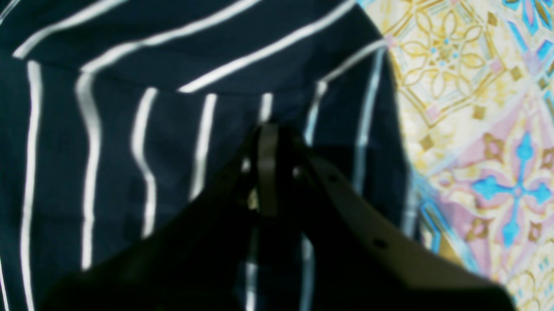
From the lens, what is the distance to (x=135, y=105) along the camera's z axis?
0.11 meters

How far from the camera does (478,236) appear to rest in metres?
0.13

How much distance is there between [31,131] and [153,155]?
54 mm

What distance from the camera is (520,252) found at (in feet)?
0.44

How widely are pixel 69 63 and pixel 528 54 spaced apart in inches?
9.35

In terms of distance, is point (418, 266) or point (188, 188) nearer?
point (418, 266)

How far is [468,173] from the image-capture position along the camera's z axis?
0.13 m

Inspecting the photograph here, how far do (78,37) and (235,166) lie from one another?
9.7cm

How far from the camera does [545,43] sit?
0.13m

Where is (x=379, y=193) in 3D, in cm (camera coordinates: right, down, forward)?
(5.3, 1.9, 12.3)

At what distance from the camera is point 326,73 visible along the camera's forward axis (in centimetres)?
12.0

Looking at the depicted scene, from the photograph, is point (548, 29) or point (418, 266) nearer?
point (418, 266)

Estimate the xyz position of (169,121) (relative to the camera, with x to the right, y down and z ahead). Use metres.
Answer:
(-0.052, -0.016, 0.112)

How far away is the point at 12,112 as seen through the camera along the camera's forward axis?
103 mm

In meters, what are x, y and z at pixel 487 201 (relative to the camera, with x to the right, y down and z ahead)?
(0.117, 0.025, 0.131)

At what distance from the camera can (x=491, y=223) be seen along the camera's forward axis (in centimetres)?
13.2

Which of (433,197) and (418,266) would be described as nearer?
(418,266)

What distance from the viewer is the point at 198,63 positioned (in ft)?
0.37

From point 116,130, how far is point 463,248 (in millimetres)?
191

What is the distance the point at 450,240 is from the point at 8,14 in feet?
0.79

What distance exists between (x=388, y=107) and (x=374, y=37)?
3.7 cm
